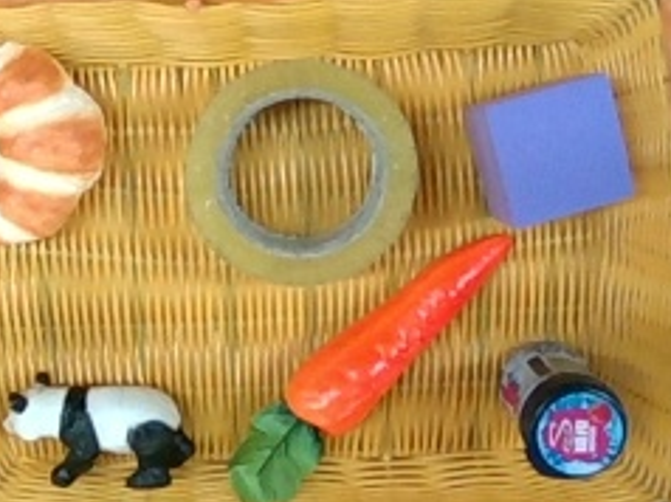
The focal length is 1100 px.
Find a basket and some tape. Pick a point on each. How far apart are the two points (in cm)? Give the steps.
Basket: at (114, 303), depth ≈ 58.3 cm
Tape: at (297, 260), depth ≈ 53.6 cm
Gap across the image ≈ 10.1 cm
Depth gap = 58.3 - 53.6 = 4.7 cm
Straight-line distance = √(gap across the image² + depth gap²) = √(10.1² + 4.7²) = 11.1 cm
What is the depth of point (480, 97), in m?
0.573
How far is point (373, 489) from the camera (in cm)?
57.6
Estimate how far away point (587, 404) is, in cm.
50.8
